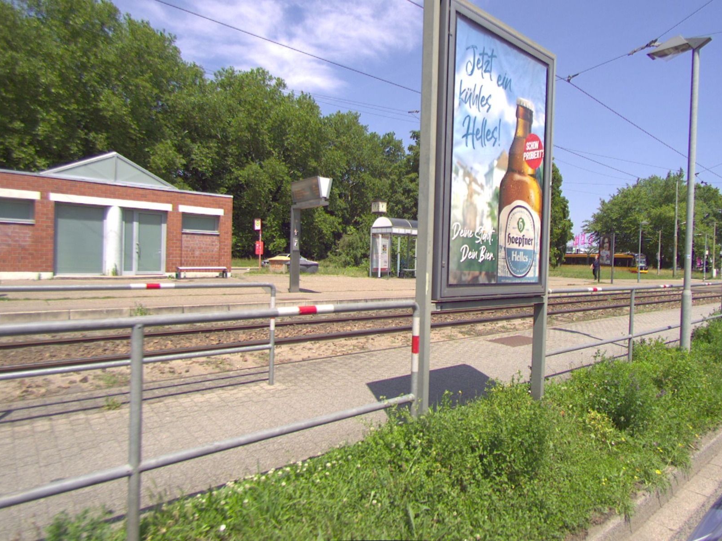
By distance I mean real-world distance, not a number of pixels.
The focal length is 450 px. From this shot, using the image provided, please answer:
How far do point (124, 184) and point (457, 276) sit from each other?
16.6 m

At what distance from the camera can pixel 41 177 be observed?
49.4 feet

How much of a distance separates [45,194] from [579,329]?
53.4 ft

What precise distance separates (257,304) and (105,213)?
9014mm

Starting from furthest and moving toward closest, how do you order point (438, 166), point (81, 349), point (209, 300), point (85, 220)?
point (85, 220), point (209, 300), point (81, 349), point (438, 166)

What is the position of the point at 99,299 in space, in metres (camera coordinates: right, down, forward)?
(-5.96, 0.63, 10.55)

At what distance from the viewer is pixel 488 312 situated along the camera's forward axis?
491 inches

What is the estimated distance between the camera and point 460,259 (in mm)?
2939

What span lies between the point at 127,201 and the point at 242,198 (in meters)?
41.1

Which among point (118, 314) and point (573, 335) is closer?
point (573, 335)

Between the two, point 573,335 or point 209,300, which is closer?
point 573,335

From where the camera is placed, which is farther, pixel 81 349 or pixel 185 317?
pixel 185 317

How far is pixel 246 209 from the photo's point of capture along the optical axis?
5330 cm

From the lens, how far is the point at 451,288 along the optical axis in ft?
9.39

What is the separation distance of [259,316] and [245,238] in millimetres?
44895

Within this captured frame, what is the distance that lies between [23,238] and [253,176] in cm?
3397

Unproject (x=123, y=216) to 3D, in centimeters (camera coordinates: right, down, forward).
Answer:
(-855, -190, 1667)

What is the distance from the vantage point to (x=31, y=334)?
7618mm

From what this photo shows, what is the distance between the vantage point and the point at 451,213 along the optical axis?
287cm

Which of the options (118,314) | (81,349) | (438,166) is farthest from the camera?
(118,314)

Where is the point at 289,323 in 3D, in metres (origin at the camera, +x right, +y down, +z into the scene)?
(-1.39, 1.01, 8.96)

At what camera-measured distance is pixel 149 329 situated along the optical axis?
8.45 metres

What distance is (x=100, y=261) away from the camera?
645 inches
